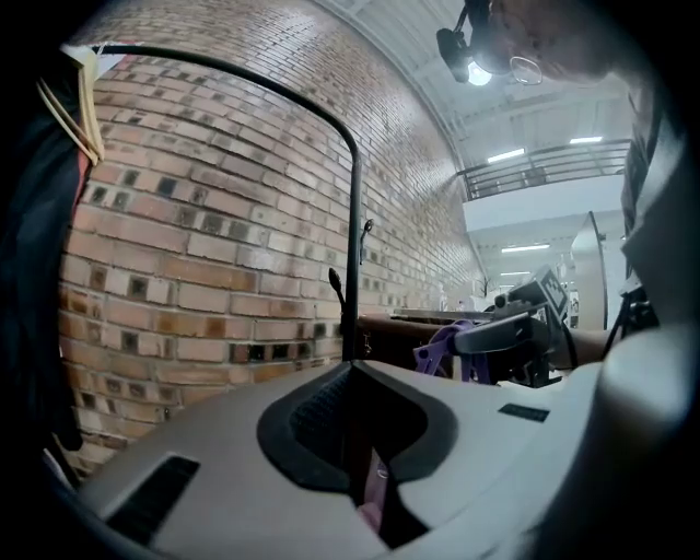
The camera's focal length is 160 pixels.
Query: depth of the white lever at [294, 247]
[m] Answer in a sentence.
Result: I can't see the white lever here.
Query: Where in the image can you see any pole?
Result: [352, 219]
